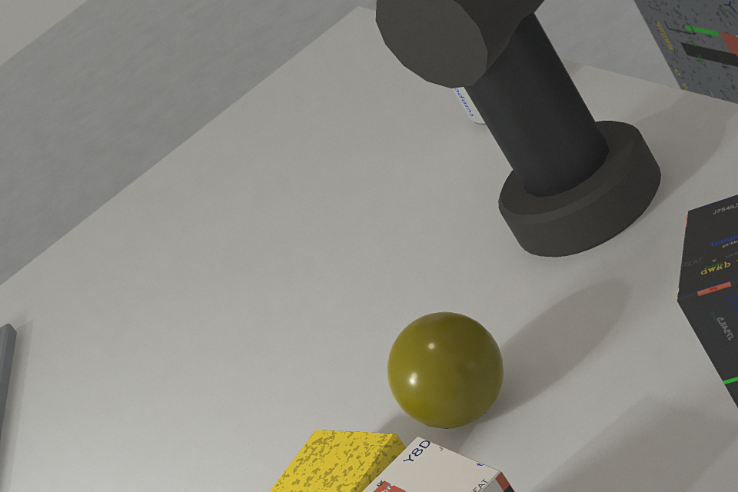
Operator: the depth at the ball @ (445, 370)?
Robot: About 968 millimeters
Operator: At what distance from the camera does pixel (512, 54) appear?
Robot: About 1044 millimeters
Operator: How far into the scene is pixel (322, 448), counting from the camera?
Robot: About 1011 millimeters
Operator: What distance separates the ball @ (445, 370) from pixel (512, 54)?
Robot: About 203 millimeters
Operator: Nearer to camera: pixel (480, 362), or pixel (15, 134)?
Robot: Pixel (480, 362)
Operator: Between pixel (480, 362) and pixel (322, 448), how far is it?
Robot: About 109 millimeters
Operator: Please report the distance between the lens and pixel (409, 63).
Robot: About 1060 millimeters
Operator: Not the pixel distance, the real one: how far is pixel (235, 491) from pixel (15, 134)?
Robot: About 3736 millimeters
